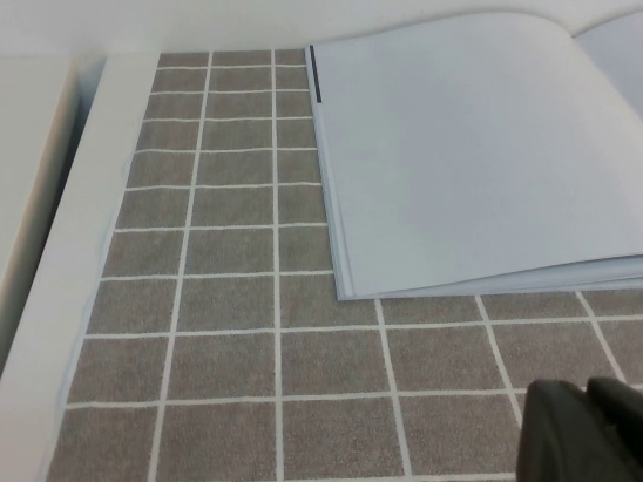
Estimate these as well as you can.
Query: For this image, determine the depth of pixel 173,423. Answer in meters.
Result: about 0.288 meters
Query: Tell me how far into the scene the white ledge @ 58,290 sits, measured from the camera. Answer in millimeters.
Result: about 352 millimeters
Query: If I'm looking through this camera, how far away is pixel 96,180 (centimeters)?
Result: about 42.9 centimeters
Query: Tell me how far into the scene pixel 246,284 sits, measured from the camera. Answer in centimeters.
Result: about 35.3 centimeters
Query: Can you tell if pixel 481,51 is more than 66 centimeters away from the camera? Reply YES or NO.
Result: NO
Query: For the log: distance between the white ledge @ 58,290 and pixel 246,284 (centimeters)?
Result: about 9.5 centimeters
